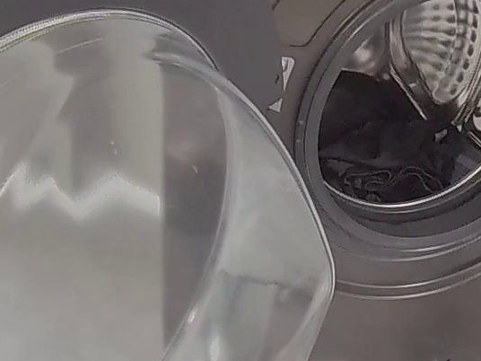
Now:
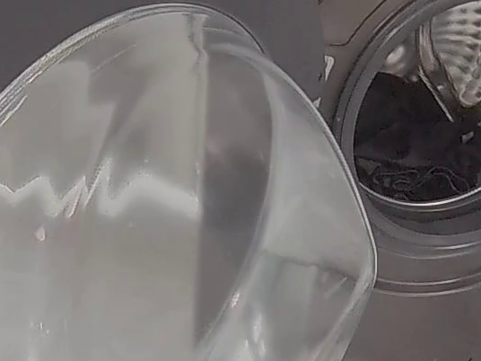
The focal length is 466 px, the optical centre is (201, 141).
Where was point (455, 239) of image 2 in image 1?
[428, 240]
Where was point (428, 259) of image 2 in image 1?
[401, 262]
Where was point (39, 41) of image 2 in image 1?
out of view
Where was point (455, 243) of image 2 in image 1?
[428, 245]
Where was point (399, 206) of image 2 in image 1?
[371, 209]
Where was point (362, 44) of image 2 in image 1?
[324, 43]
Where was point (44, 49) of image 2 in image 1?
out of view
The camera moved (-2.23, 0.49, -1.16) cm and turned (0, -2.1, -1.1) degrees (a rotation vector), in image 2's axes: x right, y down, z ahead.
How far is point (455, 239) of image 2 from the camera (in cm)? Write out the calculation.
In image 1: (428, 240)
Lens distortion: too large to triangulate
Depth ≈ 51.8 cm
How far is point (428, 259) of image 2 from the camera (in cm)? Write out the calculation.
In image 1: (401, 262)
Lens distortion: too large to triangulate
Depth ≈ 53.0 cm
